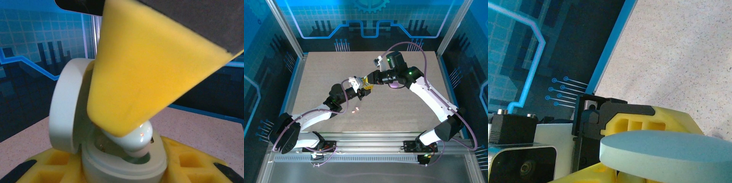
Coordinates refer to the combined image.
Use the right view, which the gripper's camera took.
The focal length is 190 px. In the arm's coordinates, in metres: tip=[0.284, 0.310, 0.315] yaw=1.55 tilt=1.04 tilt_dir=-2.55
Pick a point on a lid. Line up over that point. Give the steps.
Lid: at (674, 158)
Going straight down, the gripper lands at: (630, 168)
Offset right in the image: about 0.038 m
Offset up in the image: about 0.005 m
Image right, in the arm's axes = (cos(yaw), sin(yaw)) = (cos(1.55), sin(1.55)) = (0.021, 1.000)
Image up, in the arm's axes = (-sin(yaw), cos(yaw)) = (-1.000, 0.021)
Move = offset right * image right + offset up * image up = 0.038 * (0.021, 1.000) + 0.005 * (-1.000, 0.021) = (-0.004, 0.038) m
Goal = tip + move = (0.284, 0.310) + (-0.004, 0.038) = (0.280, 0.348) m
Distance to move = sqrt((-0.004)^2 + 0.038^2) = 0.038 m
Lined up already (within 0.02 m)? 0.038 >= 0.02, so no
